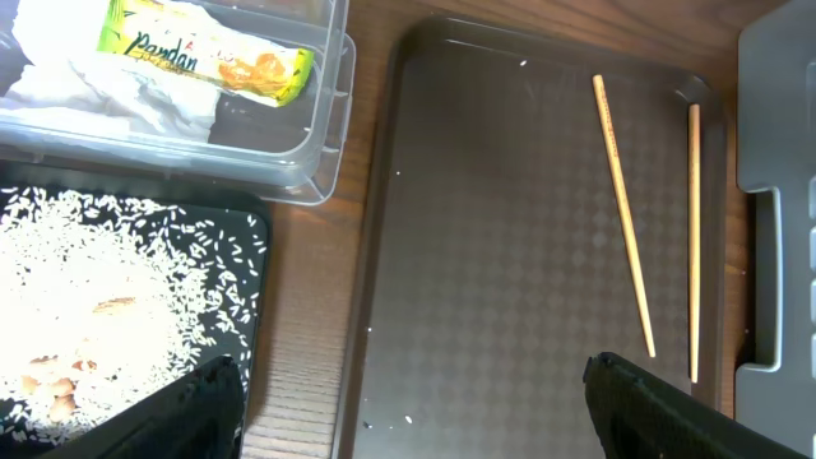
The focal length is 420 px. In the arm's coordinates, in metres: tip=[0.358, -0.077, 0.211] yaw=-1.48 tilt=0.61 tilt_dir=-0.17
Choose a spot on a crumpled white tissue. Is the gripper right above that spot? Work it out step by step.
Crumpled white tissue: at (77, 83)
Spot straight below the gripper: (357, 314)
Error right in the picture ≈ -0.189 m
Error up in the picture ≈ 0.150 m
Picture right, in the arm's axes = (cos(yaw), sin(yaw)) = (cos(-1.48), sin(-1.48)) = (0.091, -0.996)
Picture up, in the arm's axes = (-sin(yaw), cos(yaw)) = (0.996, 0.091)
Move = error right × picture right + error up × picture up = -0.189 × (0.091, -0.996) + 0.150 × (0.996, 0.091) = (0.132, 0.202) m
New position = tip + move = (0.358, -0.077) + (0.132, 0.202) = (0.490, 0.125) m
Distance to move = √(0.132² + 0.202²) = 0.241 m
Lined up (within 0.02 m)? 0.241 ≥ 0.02, so no
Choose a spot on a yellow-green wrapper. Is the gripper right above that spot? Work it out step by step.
Yellow-green wrapper: at (204, 51)
Spot straight below the gripper: (357, 314)
Error right in the picture ≈ -0.115 m
Error up in the picture ≈ 0.184 m
Picture right, in the arm's axes = (cos(yaw), sin(yaw)) = (cos(-1.48), sin(-1.48)) = (0.091, -0.996)
Picture up, in the arm's axes = (-sin(yaw), cos(yaw)) = (0.996, 0.091)
Move = error right × picture right + error up × picture up = -0.115 × (0.091, -0.996) + 0.184 × (0.996, 0.091) = (0.173, 0.131) m
New position = tip + move = (0.358, -0.077) + (0.173, 0.131) = (0.531, 0.054) m
Distance to move = √(0.173² + 0.131²) = 0.217 m
Lined up (within 0.02 m)? 0.217 ≥ 0.02, so no
